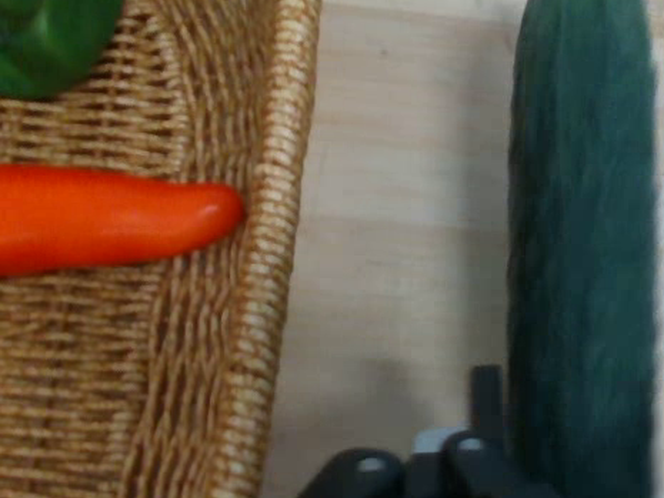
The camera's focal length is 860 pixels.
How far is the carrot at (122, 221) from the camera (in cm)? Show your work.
True size ≈ 2.4 cm
Opposite edges: (122, 174), (122, 264)
Apparent size = 264 − 174 = 90 px
Distance = focal length × true size / apparent size = 860 × 2.4 / 90 = 22.9 cm
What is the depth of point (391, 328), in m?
0.255
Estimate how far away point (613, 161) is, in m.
0.187
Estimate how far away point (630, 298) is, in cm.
18.2
